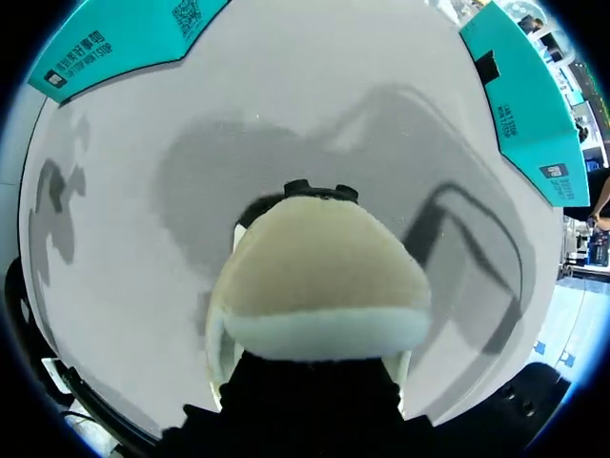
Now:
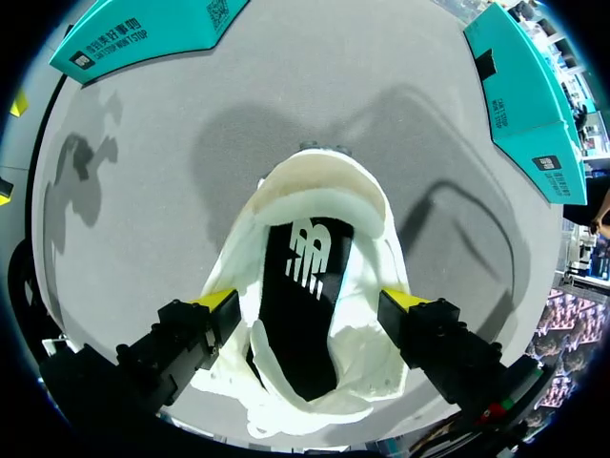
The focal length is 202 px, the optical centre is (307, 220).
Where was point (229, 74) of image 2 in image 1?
[199, 85]
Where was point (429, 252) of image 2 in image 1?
[439, 270]
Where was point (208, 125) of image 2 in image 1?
[177, 146]
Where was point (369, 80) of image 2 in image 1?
[359, 79]
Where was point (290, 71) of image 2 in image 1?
[267, 75]
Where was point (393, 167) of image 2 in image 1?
[394, 179]
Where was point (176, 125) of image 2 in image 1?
[145, 148]
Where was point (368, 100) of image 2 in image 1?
[360, 102]
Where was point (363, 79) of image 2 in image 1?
[353, 79]
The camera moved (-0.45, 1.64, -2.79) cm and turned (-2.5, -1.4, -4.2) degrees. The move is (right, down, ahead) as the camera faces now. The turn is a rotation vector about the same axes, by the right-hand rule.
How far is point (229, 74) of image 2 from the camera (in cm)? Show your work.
Same point in image 1: (199, 85)
Lens distortion: too large to triangulate
Depth by eye ≈ 16.2 cm
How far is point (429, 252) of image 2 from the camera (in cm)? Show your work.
Same point in image 1: (439, 270)
Lens distortion: too large to triangulate
Depth by eye ≈ 18.7 cm
